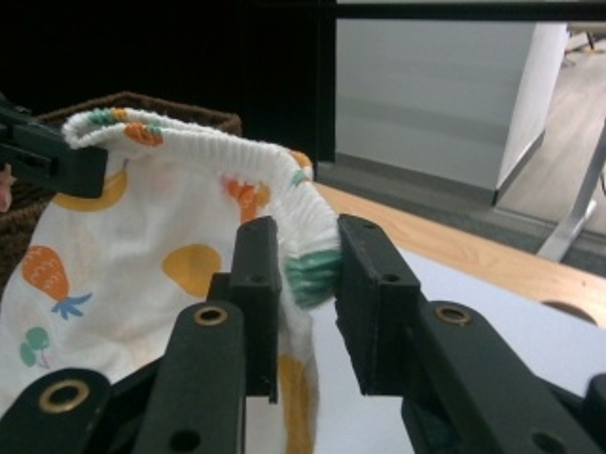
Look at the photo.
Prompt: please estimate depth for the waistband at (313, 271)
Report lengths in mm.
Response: 104 mm

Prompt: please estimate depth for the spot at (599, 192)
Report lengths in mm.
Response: 1833 mm

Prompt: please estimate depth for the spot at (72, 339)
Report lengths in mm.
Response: 190 mm

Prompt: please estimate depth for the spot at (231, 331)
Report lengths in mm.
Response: 65 mm

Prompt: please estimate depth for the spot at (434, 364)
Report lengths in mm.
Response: 67 mm

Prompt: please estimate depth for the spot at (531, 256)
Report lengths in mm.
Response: 469 mm

